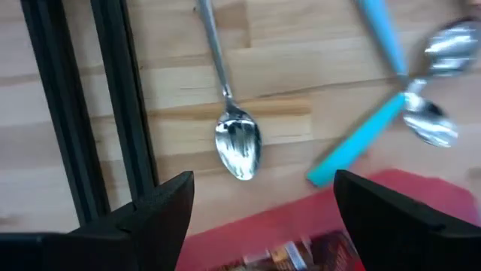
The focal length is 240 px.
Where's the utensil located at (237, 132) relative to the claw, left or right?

left

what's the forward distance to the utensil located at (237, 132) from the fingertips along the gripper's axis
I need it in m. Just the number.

0.103

